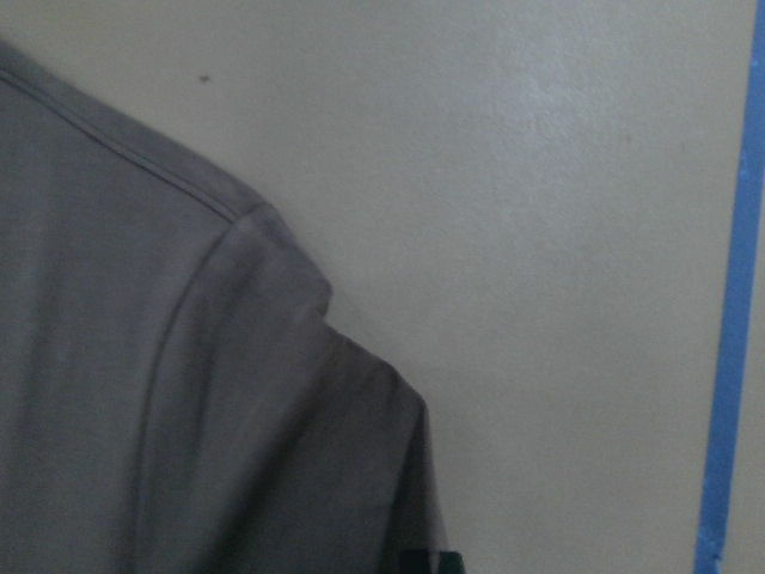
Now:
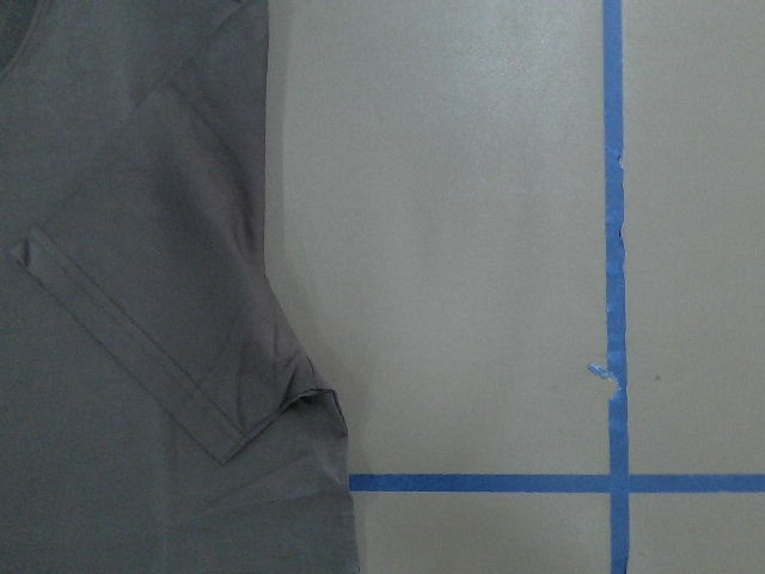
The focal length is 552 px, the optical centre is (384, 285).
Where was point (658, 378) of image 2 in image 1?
out of view
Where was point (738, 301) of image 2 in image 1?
out of view
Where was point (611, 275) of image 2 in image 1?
out of view
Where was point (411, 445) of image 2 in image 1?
out of view
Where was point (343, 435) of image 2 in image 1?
out of view
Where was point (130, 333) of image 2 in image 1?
out of view
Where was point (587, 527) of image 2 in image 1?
out of view
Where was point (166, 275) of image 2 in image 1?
out of view
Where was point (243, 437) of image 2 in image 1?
out of view
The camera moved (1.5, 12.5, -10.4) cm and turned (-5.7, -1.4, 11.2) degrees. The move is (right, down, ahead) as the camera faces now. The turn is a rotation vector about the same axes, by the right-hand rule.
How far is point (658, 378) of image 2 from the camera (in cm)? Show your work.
Same point in image 1: out of view, so can't triangulate
Depth by eye ≈ 30.1 cm
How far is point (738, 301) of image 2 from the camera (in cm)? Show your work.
Same point in image 1: out of view, so can't triangulate
Depth by eye ≈ 29.9 cm
